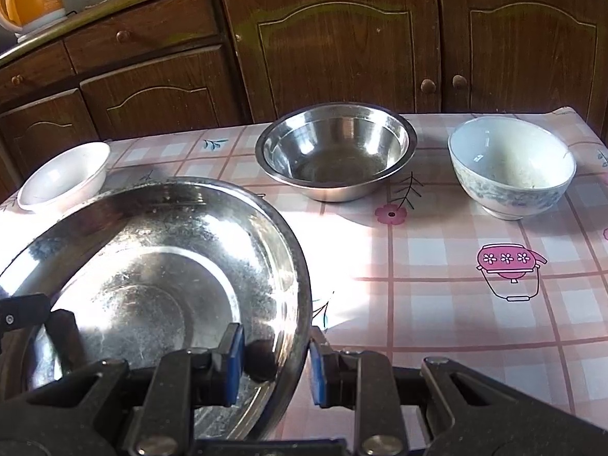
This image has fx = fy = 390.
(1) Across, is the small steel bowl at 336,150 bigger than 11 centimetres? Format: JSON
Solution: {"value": true}
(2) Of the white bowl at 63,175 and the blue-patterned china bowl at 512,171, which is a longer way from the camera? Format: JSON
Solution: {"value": "white bowl"}
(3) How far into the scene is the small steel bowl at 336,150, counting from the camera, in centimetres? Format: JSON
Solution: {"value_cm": 44.0}
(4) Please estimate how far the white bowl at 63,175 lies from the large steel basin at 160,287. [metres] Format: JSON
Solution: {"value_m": 0.432}
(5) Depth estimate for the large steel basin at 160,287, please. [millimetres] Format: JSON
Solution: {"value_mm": 205}
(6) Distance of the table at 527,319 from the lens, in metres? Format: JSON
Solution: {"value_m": 0.247}
